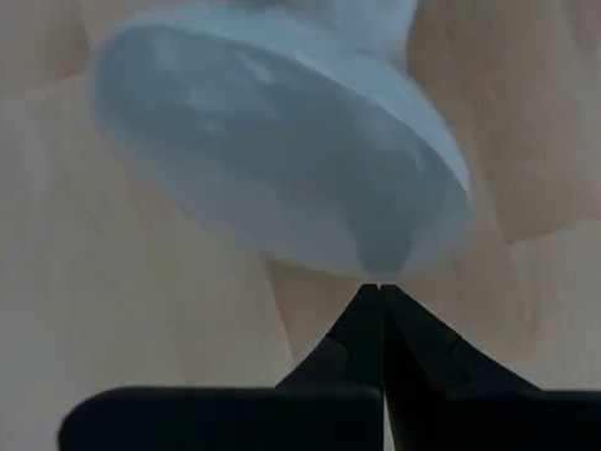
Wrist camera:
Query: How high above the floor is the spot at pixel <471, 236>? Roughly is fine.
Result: ~0 cm
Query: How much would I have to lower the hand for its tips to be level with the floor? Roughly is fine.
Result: ~4 cm
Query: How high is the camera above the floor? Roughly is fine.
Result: ~15 cm
